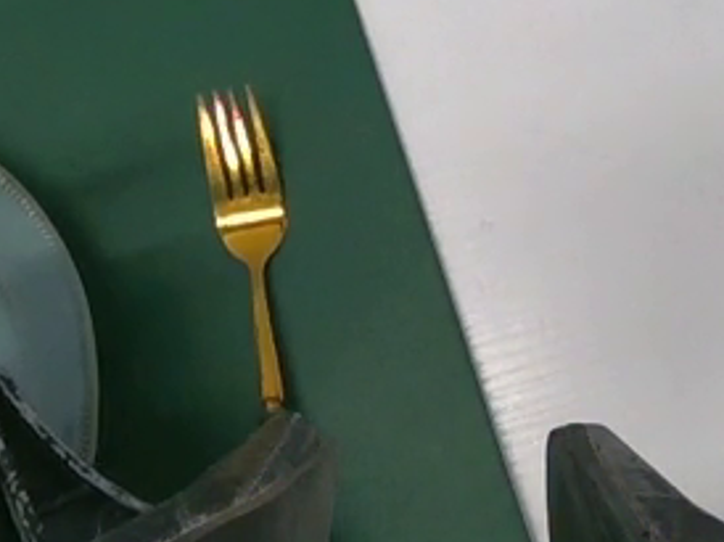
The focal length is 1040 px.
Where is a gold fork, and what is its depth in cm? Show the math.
Position in the image: (244, 183)
Endpoints: (228, 91), (282, 395)
Size in the image = sqrt((282 - 228)^2 + (395 - 91)^2) = 309 px
Actual size: about 10.9 cm
Depth = focal length * actual size / size in the image = 1040 * 10.9 / 309 = 36.7 cm
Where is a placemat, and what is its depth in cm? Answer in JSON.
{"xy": [64, 38], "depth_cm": 38.1}
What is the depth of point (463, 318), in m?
0.344
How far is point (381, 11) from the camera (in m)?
0.367
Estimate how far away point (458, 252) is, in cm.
34.8
